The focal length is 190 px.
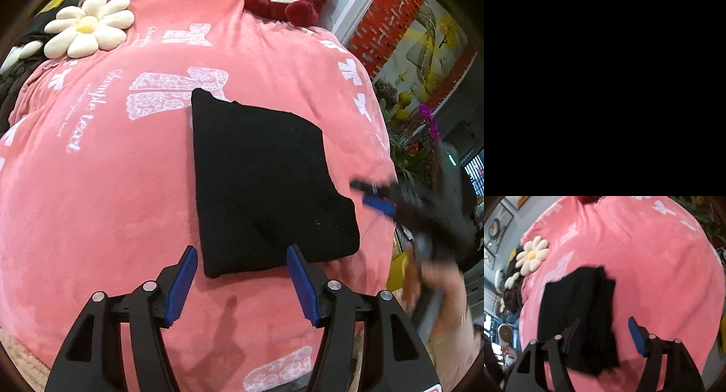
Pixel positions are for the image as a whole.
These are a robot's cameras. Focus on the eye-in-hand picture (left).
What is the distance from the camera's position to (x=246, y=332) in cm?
17.1

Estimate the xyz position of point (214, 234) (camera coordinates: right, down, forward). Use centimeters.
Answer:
(-3.0, 3.3, 18.8)

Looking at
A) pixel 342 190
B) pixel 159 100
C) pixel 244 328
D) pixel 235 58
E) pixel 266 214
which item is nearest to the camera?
pixel 244 328

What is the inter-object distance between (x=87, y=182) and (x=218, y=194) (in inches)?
6.71

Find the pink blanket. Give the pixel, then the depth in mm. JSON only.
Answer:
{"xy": [106, 196], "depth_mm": 173}

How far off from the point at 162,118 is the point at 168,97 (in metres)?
0.066

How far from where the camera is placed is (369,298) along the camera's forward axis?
68 mm

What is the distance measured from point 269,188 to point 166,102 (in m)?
0.230

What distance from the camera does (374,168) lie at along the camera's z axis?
0.395 m

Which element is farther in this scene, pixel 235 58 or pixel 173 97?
pixel 235 58

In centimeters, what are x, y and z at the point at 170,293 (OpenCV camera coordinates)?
(-3.3, 4.1, 7.3)

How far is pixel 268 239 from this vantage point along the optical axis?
0.211 meters

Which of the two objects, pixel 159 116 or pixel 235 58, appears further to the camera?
pixel 235 58

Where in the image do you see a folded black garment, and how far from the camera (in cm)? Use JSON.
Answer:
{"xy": [266, 187], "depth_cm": 23.3}

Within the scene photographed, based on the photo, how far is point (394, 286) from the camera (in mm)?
870

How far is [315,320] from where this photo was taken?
6.2 cm

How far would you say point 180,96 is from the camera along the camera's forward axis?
0.945 ft

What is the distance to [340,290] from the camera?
7.0cm

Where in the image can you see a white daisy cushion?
[88,29]

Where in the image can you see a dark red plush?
(290, 10)

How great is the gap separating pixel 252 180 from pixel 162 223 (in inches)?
4.61
